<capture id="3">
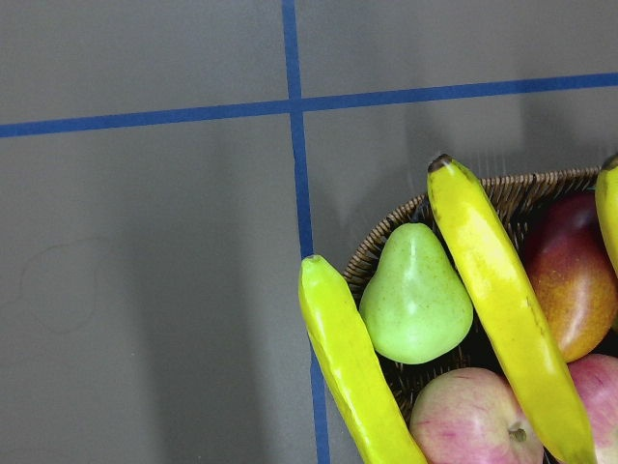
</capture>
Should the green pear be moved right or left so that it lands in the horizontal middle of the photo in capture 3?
left

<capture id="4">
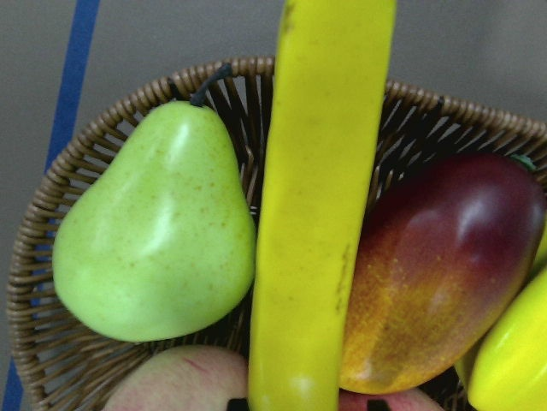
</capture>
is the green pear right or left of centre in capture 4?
left

